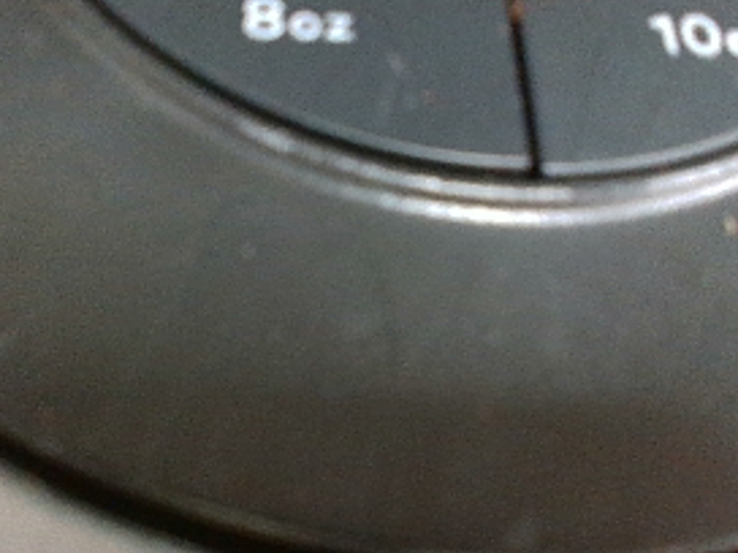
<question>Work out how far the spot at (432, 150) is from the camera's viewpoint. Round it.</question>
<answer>0.05 meters</answer>
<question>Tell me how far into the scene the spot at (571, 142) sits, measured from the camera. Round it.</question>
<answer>0.05 meters</answer>
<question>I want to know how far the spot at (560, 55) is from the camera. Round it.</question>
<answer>0.05 meters</answer>
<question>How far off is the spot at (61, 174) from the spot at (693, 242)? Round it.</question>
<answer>0.04 meters</answer>
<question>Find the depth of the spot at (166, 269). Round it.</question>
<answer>0.04 meters</answer>
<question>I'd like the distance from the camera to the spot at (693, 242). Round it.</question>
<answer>0.05 meters</answer>
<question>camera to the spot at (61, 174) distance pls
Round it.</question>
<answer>0.05 meters</answer>
